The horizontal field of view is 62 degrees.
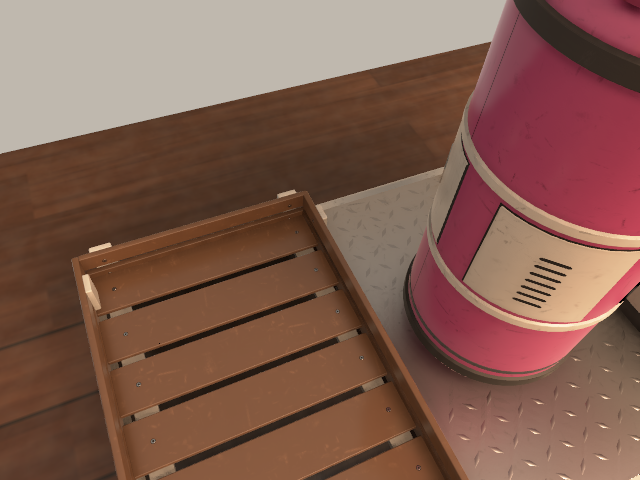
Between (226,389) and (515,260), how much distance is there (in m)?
0.37

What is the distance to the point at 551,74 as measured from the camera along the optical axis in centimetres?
36.0

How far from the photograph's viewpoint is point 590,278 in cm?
46.2

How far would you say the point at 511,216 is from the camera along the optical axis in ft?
1.47

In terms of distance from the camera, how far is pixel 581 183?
15.36 inches

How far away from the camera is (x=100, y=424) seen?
86.6 cm

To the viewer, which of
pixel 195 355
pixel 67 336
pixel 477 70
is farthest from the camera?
pixel 477 70

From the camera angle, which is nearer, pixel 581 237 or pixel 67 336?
pixel 581 237

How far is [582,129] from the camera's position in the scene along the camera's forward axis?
363 millimetres

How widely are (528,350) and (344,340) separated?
0.733ft

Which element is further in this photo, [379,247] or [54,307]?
[54,307]

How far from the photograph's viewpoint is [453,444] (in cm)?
63.4

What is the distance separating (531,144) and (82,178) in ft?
3.40

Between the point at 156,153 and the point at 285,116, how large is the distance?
1.074 feet

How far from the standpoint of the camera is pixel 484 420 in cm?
65.3

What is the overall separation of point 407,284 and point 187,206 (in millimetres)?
608

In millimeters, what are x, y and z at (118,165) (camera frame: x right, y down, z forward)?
(-454, -168, 1208)

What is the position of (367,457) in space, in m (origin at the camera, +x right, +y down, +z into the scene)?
(0.055, 0.251, 0.619)

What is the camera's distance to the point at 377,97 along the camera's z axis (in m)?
1.41

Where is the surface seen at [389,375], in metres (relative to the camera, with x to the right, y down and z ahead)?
(0.086, 0.167, 0.662)

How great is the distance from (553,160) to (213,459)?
0.46 meters

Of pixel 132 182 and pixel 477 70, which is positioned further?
pixel 477 70

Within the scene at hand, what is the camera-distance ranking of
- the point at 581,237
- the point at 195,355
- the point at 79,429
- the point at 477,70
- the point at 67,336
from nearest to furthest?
1. the point at 581,237
2. the point at 195,355
3. the point at 79,429
4. the point at 67,336
5. the point at 477,70
